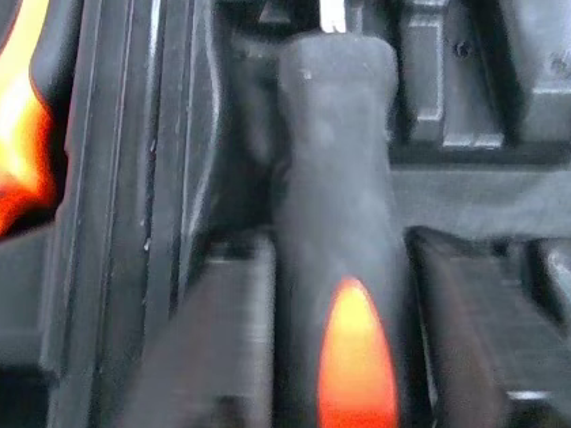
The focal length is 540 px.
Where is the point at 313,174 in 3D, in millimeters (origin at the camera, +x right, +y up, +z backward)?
(4, 6, -82)

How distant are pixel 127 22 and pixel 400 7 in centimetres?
5.7

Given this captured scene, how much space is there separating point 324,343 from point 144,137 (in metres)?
0.05

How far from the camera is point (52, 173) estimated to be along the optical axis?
103 millimetres

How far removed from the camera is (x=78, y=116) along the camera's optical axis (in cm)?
9.7

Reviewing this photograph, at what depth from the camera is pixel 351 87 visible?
8.6cm

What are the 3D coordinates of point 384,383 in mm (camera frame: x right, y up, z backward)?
(13, -22, -71)

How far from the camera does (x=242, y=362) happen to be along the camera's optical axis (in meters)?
0.06

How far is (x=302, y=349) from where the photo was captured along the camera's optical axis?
0.07 metres

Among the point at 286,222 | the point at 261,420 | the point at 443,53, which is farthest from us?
the point at 443,53

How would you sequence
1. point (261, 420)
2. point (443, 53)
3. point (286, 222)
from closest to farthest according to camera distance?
point (261, 420), point (286, 222), point (443, 53)

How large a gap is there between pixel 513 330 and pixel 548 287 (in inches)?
1.68

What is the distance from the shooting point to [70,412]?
0.09 metres

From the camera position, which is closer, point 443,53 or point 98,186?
point 98,186

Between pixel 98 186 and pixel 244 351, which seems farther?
pixel 98 186

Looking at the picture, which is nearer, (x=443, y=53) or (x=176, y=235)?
(x=176, y=235)

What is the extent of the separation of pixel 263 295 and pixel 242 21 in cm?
6.7

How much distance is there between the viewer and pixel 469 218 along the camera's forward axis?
118 mm

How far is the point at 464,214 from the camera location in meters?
0.12

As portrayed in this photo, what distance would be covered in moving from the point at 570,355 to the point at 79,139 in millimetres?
83

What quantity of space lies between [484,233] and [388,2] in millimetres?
55

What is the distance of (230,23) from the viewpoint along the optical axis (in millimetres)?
114

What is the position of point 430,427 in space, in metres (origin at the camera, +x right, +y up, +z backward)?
(0.020, -0.030, -0.075)
